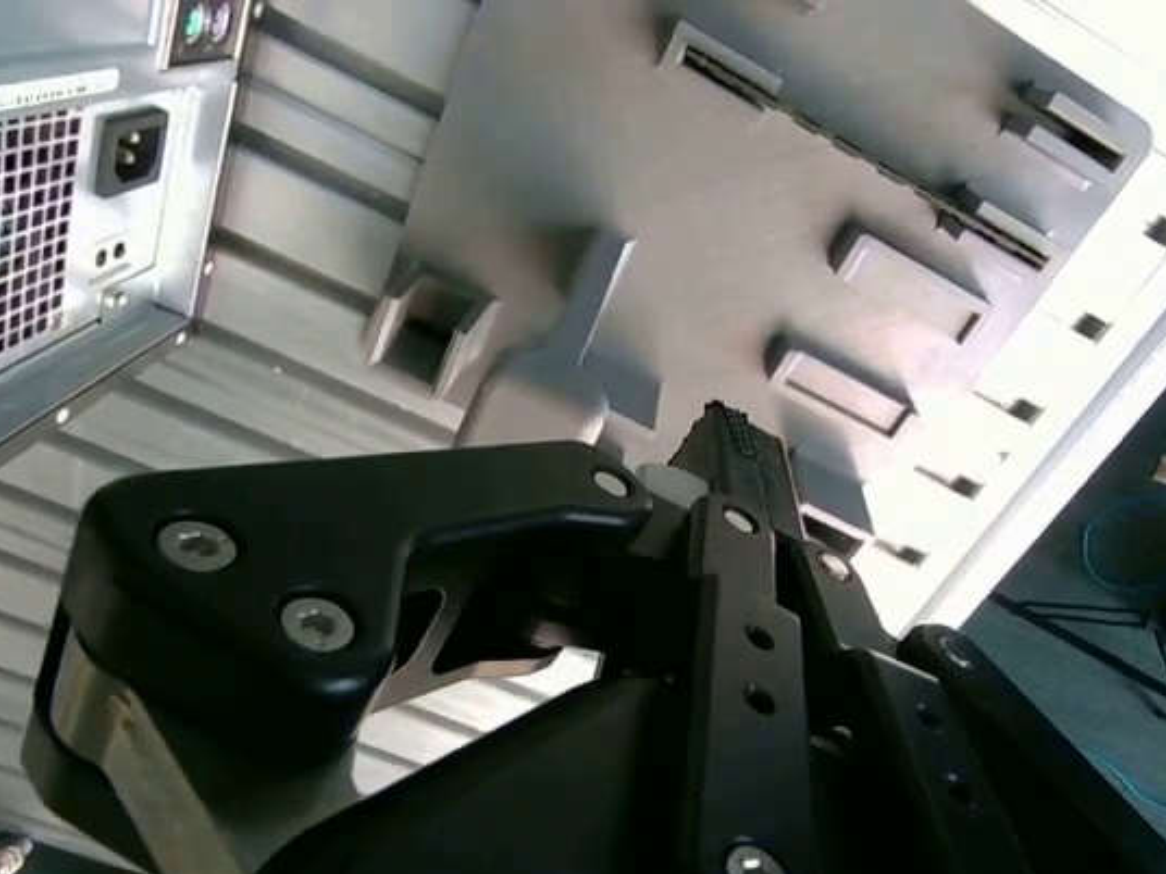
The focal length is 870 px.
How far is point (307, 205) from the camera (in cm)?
31.2
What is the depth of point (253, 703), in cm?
7.1
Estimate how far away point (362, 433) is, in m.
0.360
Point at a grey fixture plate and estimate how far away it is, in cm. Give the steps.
Pixel: (571, 131)
Edges: (403, 238), (1082, 238)
Span in pixels = 1082 − 403 = 679 px
Physical span ≈ 24.1 cm
Distance from the camera = focal length × physical span ÷ span in pixels = 870 × 24.1 ÷ 679 = 30.9 cm
